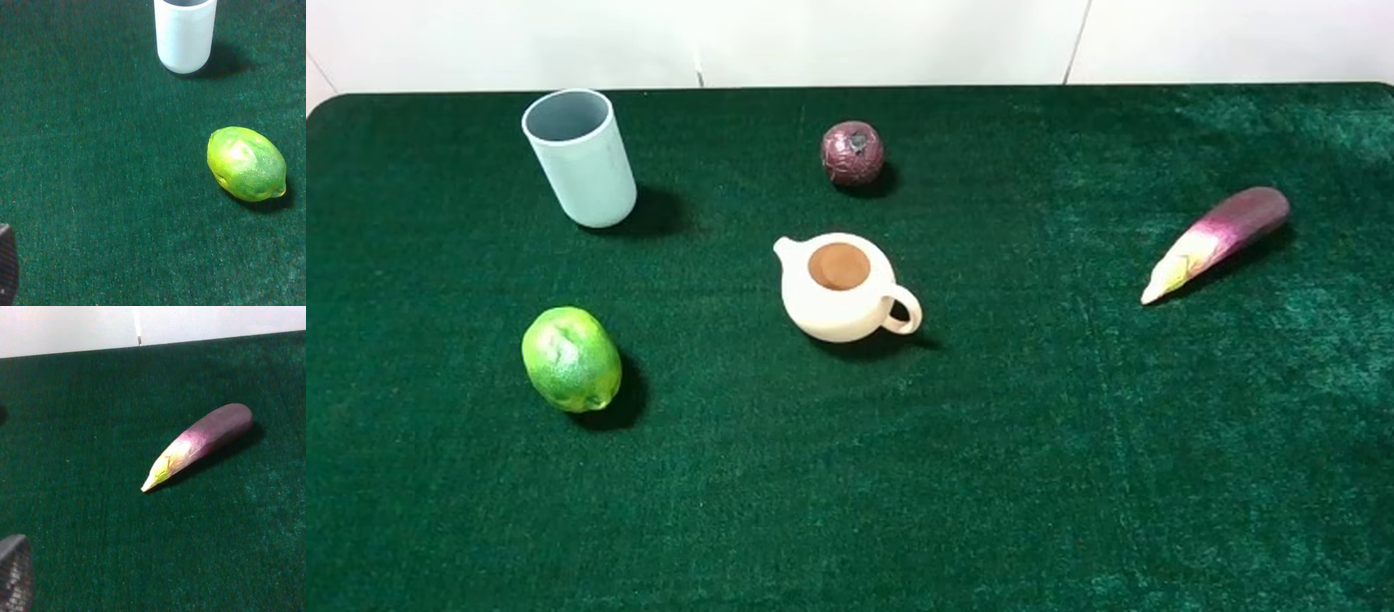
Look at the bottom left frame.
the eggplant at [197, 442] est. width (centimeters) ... 3.9
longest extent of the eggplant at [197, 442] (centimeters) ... 15.0
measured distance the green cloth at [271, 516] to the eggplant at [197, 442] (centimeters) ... 12.0
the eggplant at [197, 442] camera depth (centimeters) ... 46.7
